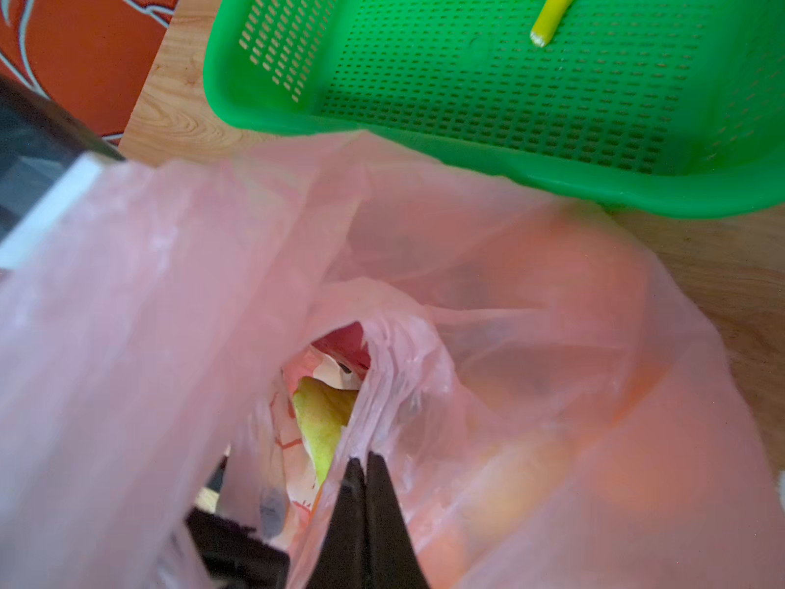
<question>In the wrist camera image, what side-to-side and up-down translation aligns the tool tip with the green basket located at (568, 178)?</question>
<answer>9.0 cm right / 6.2 cm up</answer>
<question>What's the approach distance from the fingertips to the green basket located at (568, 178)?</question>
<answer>approx. 8.4 cm</answer>
